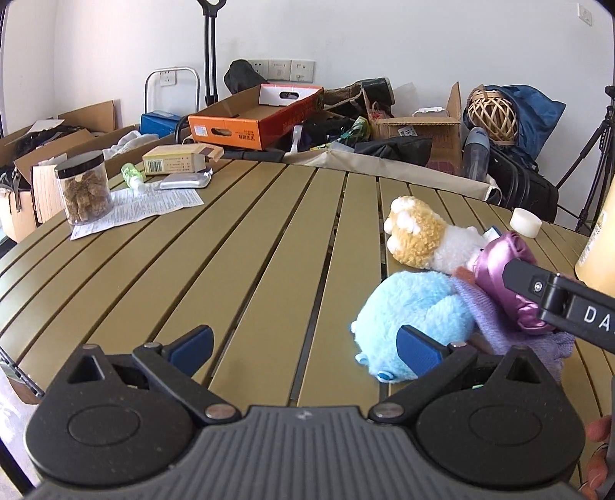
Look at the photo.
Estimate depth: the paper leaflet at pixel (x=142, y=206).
Around 38.5 cm.

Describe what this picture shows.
A black gripper with blue pads reaches over a slatted tan table with plush toys on the right, a jar and papers on the left, and boxes and bags along the far side.

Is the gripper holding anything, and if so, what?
Nothing, its jaws are open

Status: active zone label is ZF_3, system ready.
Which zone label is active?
ZF_3

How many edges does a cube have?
A cube has twelve edges.

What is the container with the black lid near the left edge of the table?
It is a clear jar filled with small brown pieces.

